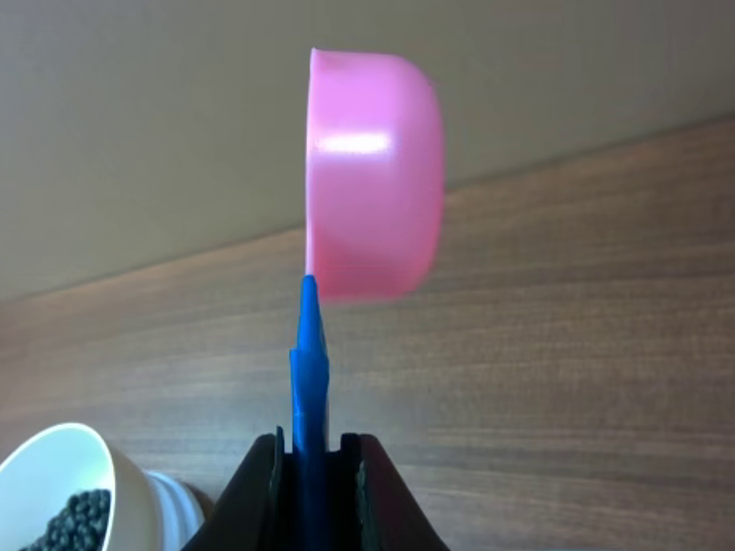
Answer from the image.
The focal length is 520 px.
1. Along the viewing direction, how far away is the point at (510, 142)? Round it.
About 41 cm from the camera.
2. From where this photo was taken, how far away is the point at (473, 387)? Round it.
Roughly 34 cm from the viewpoint.
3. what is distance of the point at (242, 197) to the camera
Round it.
50 cm, roughly.
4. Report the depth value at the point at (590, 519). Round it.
28 cm from the camera.
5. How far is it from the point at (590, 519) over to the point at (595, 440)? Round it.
The distance is about 4 cm.
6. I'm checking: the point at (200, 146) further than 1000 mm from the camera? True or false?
False.
